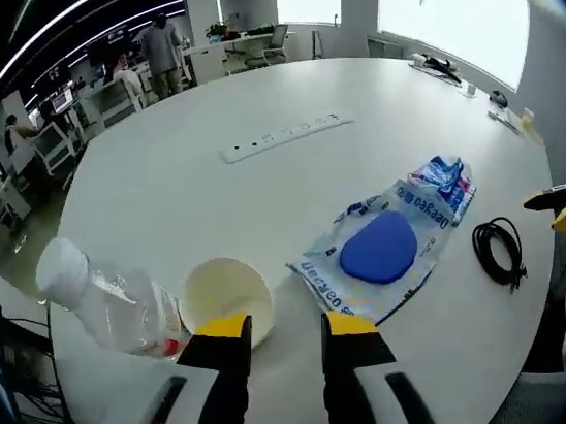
1. Which is closer to the camera if you compare the surface at 125,320 and the surface at 212,307?
The surface at 125,320.
2. Which is nearest the camera out of the surface at 193,123 and the paper cup at pixel 226,295?
The paper cup at pixel 226,295.
3. Compute the depth of the surface at 184,202 in camera coordinates. In millimetres, please.
310mm.
4. Give the depth of the surface at 260,204 relative to the camera. In millimetres, please.
296mm.
